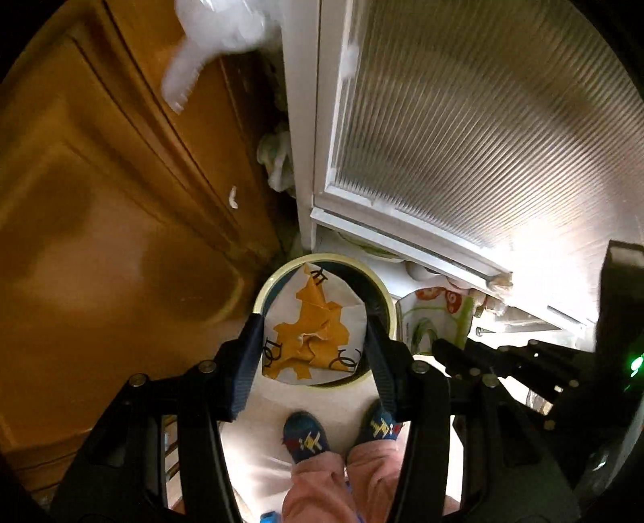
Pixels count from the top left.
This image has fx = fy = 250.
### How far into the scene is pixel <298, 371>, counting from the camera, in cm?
about 10.5 cm

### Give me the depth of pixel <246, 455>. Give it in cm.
about 58.1 cm

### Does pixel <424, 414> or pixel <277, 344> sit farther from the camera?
pixel <277, 344>

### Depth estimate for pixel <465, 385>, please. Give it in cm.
about 6.6 cm

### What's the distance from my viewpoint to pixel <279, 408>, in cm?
about 63.5 cm

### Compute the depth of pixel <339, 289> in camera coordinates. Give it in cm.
about 11.7 cm

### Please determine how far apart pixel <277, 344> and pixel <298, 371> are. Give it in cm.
about 1.6 cm

